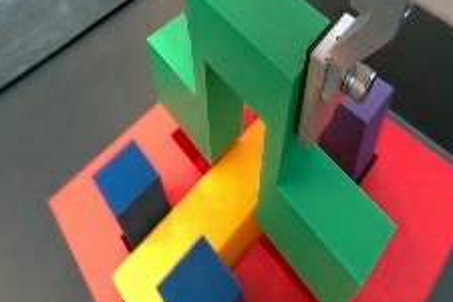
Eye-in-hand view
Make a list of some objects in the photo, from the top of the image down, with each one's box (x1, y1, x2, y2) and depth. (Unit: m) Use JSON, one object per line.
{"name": "purple block", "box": [320, 79, 395, 181], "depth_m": 0.205}
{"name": "blue block", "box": [95, 141, 169, 248], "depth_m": 0.181}

